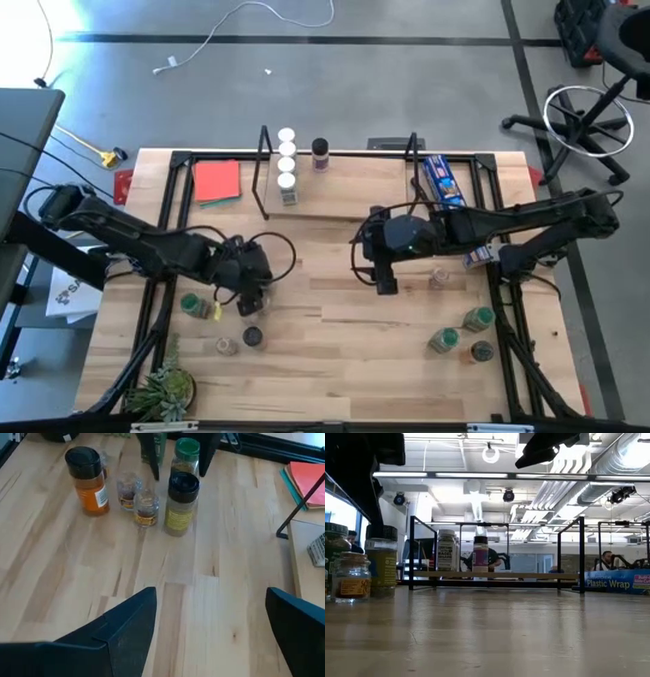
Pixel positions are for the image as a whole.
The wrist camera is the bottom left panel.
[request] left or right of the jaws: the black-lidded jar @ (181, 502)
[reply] left
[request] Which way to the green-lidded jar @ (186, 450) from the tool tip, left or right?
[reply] left
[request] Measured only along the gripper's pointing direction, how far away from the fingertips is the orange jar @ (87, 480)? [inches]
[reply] 9.2 in
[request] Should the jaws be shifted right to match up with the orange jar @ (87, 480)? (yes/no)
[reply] no
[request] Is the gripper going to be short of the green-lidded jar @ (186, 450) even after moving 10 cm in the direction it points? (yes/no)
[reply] yes
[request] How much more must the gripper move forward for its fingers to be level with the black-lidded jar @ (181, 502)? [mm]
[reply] 229 mm
